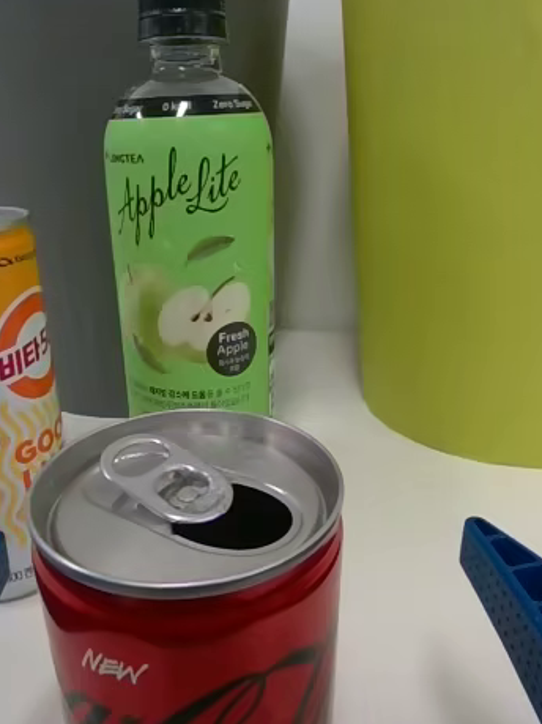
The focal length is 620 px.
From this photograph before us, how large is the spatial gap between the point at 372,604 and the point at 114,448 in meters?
0.144

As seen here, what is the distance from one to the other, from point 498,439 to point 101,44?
0.252 m

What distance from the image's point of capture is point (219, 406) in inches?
9.42

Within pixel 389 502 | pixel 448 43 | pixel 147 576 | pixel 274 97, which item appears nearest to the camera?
pixel 147 576

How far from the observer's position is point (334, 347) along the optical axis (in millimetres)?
453

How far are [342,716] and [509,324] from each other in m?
0.174

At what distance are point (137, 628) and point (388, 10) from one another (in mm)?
255

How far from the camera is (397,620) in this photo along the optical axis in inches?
8.34

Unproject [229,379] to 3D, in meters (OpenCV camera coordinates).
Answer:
(-0.016, 0.007, 0.237)

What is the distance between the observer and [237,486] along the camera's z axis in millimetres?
106

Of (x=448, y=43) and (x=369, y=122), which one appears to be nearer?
(x=448, y=43)

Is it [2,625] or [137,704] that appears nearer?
[137,704]

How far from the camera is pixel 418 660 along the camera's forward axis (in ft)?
0.646

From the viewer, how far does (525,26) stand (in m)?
0.222

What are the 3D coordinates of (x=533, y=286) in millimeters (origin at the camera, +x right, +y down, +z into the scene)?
(110, -32, 264)

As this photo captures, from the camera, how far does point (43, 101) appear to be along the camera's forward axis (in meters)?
0.270

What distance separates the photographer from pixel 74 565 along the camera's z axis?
8.4 centimetres

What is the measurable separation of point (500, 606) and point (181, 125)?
0.166 meters

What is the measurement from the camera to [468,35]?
0.763 ft

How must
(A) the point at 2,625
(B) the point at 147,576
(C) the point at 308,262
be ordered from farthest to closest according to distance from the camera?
(C) the point at 308,262
(A) the point at 2,625
(B) the point at 147,576

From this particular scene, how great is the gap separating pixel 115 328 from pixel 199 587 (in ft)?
0.831

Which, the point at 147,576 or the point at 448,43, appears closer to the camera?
the point at 147,576

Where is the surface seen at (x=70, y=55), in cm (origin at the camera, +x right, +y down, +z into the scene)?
(-8.6, -13.1, 25.9)
